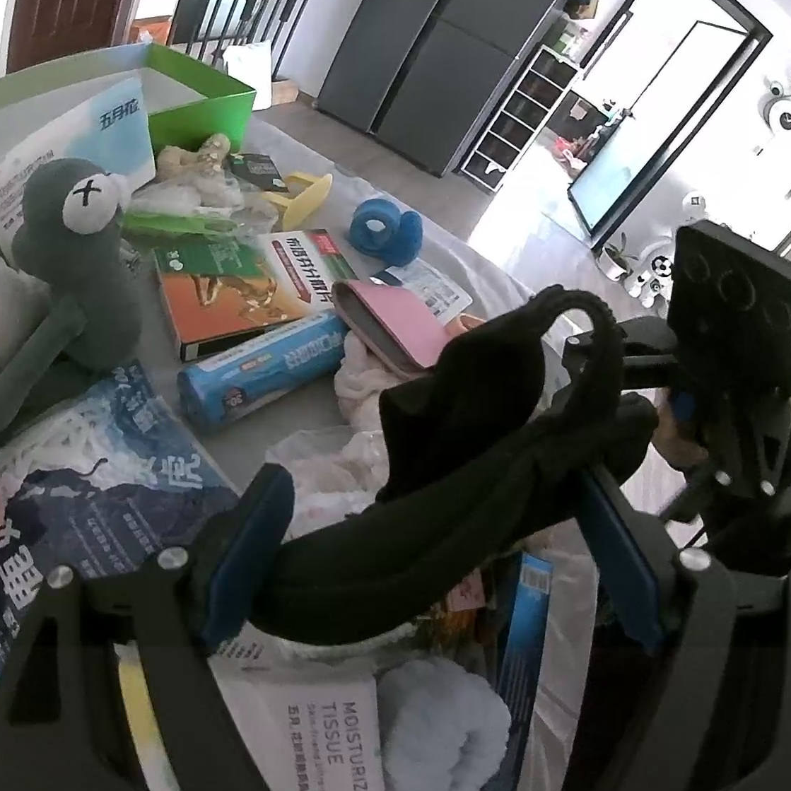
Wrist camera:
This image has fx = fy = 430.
In terms of distance to the camera, between the grey plush doll at (68, 240) and the blue roll at (387, 234) the larger belongs to the blue roll.
To fit around the blue roll at (387, 234), the fingers should spread 6.6 cm.
